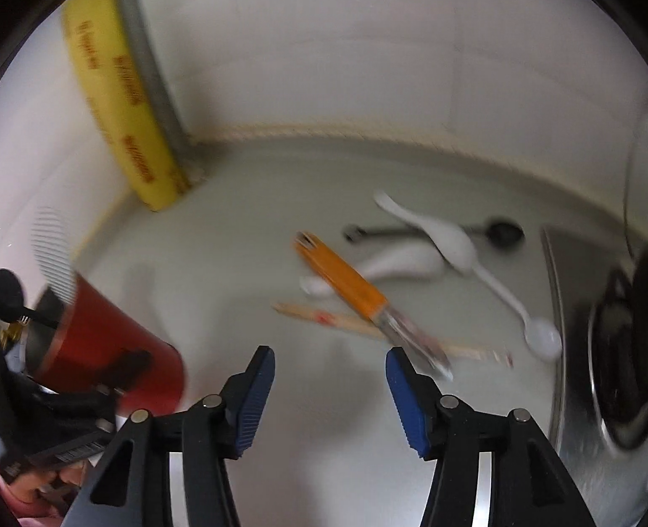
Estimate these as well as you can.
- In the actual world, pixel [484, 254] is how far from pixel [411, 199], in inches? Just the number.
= 4.5
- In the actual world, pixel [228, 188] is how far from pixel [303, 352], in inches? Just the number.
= 11.7
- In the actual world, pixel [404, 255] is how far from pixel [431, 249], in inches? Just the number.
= 1.2
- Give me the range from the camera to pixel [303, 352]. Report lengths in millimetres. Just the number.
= 206
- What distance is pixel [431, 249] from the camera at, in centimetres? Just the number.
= 23.2
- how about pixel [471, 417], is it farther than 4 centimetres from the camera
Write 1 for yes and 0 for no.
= 1
